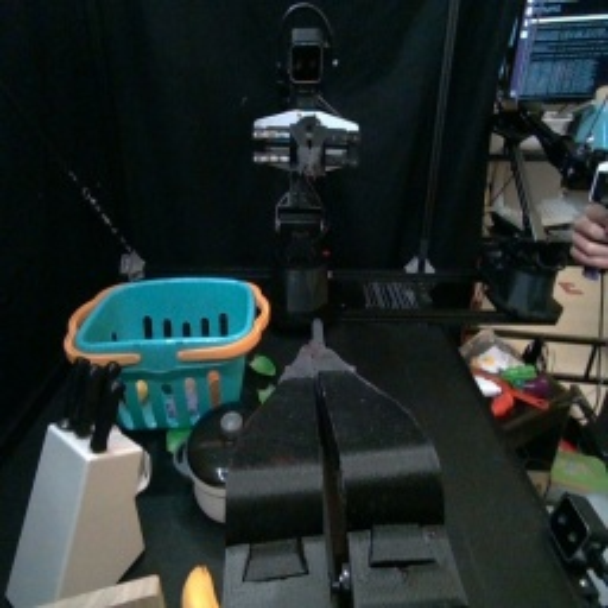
Seen from the camera, the spot at (27, 450) lies at a depth of 20 inches.
The z-distance from the camera to the spot at (250, 51) is 35 inches.
From the lens, the spot at (160, 395) is about 20 inches away.
The depth of the spot at (537, 573) is 16 inches.
Between the spot at (545, 547) and the spot at (205, 27), the one lying at greater depth is the spot at (205, 27).
